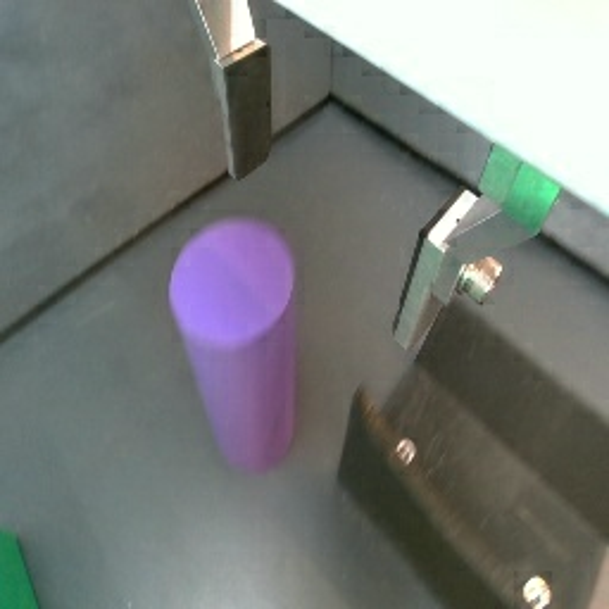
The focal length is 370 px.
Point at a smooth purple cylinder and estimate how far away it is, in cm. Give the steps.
Location: (231, 286)
Opposite edges: (184, 344), (293, 344)
Size in pixels = 293 - 184 = 109 px
Actual size ≈ 4.5 cm
Depth = focal length · actual size / size in pixels = 370 · 4.5 / 109 = 15.3 cm
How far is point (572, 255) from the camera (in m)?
0.289
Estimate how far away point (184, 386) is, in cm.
24.0
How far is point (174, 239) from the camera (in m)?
0.303
